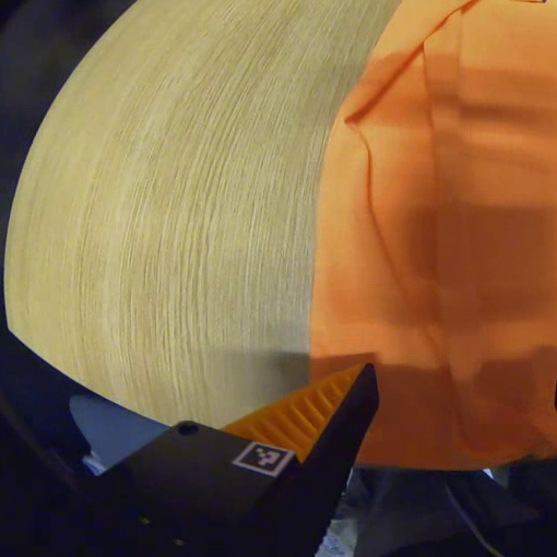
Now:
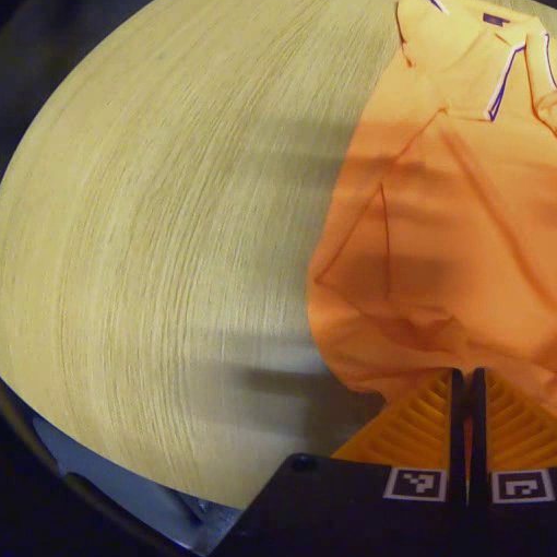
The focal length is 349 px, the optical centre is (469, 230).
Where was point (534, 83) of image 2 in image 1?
out of view
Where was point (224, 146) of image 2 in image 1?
[267, 38]
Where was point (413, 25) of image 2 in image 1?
out of view
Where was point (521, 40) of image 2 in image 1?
out of view
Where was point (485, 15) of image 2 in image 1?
out of view
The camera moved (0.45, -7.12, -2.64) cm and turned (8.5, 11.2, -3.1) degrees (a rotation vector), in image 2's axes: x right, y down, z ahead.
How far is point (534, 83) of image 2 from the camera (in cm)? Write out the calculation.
Match in image 1: out of view, so can't triangulate
Estimated depth ~ 35.9 cm
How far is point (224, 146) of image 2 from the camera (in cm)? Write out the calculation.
Match in image 1: (267, 38)
Lens distortion: too large to triangulate
Estimated depth ~ 20.4 cm
